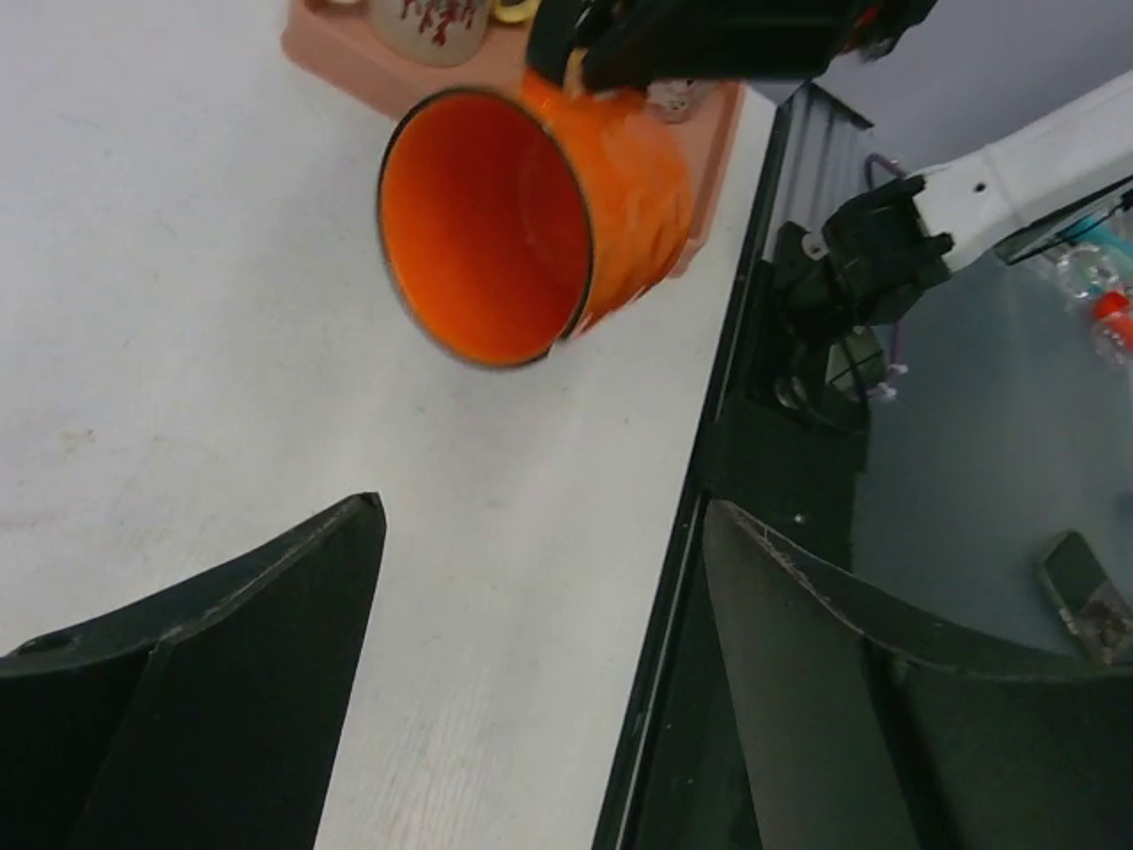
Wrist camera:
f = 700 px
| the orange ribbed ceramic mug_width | 0.103 meters. |
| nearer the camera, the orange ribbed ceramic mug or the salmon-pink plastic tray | The orange ribbed ceramic mug. |
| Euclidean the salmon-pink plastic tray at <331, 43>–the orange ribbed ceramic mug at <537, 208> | 0.322 meters. |
